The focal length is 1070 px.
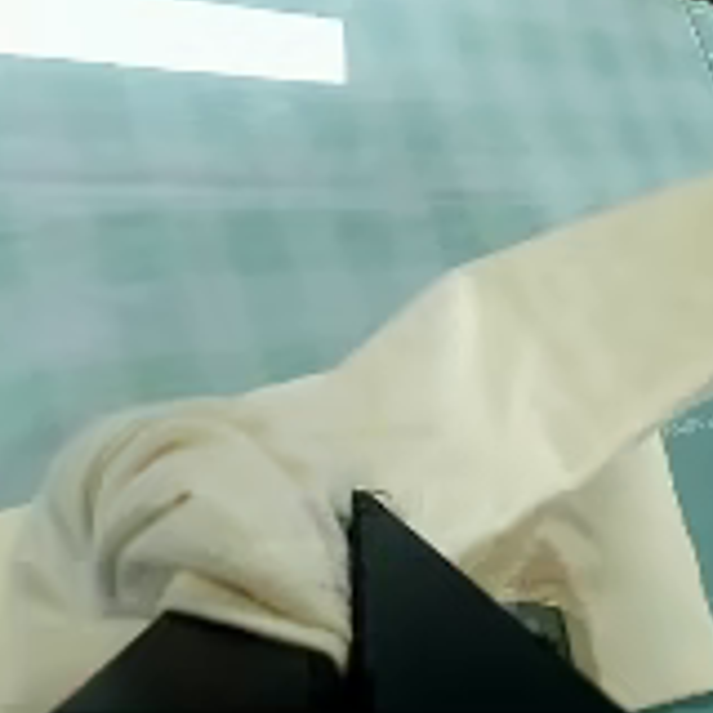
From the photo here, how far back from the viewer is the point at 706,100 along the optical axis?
0.927 m

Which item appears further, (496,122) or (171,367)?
(496,122)

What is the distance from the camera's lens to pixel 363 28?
699 millimetres

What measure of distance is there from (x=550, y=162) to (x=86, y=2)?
0.345 metres

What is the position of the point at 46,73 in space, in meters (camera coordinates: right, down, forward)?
(-0.158, -0.145, 0.548)

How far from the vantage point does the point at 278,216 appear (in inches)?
23.91

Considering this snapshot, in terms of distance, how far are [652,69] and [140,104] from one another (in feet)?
1.620

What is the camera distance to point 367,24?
0.703 meters

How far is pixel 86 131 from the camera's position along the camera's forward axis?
21.69 inches

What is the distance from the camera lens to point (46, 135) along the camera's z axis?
53.6 cm

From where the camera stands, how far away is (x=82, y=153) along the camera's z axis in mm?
545

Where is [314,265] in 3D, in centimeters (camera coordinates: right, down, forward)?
(-2.4, -5.2, 61.0)

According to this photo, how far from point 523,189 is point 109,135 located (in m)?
0.304

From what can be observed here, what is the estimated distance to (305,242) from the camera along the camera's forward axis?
612mm

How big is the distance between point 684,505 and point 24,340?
0.448 metres

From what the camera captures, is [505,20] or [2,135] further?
[505,20]

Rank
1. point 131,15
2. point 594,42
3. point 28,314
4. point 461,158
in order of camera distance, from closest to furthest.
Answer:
1. point 28,314
2. point 131,15
3. point 461,158
4. point 594,42

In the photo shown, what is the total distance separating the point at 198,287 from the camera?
0.559 metres

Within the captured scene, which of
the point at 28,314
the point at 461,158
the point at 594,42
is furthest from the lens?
the point at 594,42

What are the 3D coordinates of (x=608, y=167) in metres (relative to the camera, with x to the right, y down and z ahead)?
(0.189, -0.142, 0.806)

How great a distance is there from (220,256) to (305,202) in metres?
0.073

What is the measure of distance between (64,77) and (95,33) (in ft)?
0.124

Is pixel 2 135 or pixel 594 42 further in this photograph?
pixel 594 42
